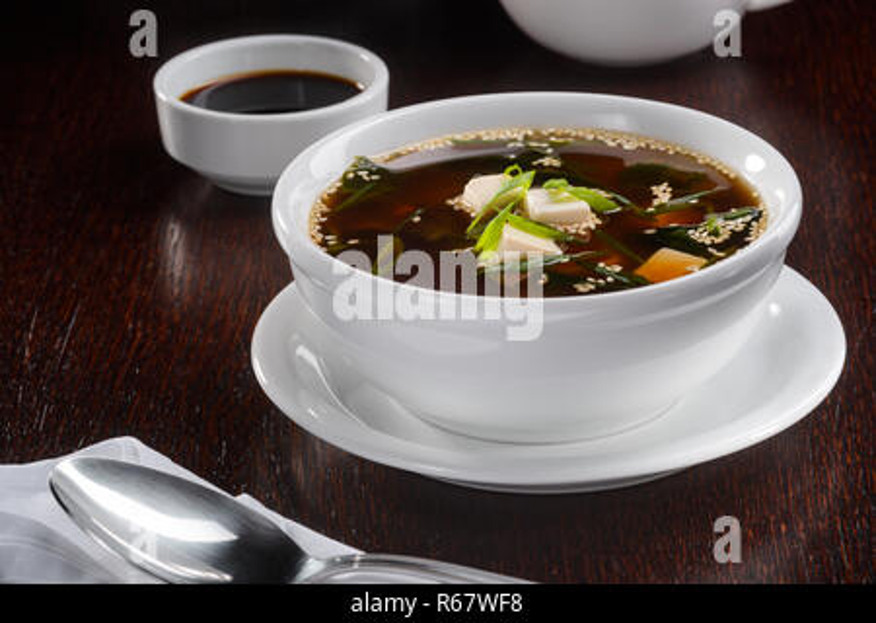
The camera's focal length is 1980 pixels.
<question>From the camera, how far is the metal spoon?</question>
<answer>~20.0 inches.</answer>
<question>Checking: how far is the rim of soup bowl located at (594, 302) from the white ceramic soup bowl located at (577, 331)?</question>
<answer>~0.4 inches.</answer>
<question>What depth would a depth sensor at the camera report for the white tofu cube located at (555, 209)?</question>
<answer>~23.0 inches.</answer>
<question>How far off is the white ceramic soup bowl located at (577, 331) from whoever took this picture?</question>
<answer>~20.1 inches.</answer>
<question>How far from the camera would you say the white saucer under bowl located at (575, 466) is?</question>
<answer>~20.3 inches.</answer>
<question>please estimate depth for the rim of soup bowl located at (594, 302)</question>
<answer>~20.0 inches.</answer>
